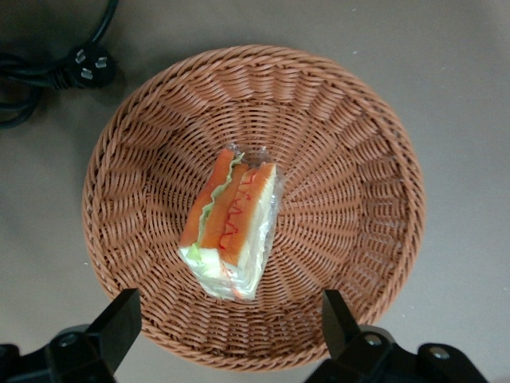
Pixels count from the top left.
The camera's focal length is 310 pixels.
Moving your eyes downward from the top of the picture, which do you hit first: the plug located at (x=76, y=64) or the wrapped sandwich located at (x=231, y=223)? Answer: the plug
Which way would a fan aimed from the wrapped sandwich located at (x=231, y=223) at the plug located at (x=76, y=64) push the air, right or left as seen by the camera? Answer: left
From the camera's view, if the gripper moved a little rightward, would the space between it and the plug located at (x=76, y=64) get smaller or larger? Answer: larger
